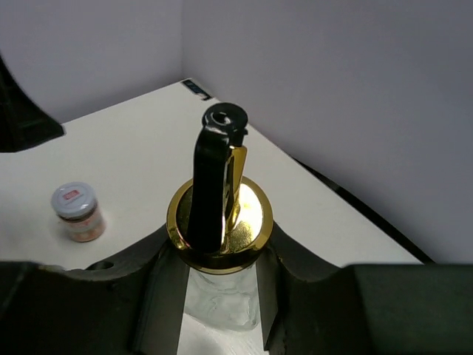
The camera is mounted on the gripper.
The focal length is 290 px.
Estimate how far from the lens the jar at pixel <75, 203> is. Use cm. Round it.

Approx. 44 cm

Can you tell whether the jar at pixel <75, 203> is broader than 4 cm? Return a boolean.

True

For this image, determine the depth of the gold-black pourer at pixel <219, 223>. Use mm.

Approx. 100 mm

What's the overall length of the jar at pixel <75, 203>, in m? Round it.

Approx. 0.10 m

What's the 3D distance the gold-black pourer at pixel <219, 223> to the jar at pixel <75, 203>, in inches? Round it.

Approx. 17 in

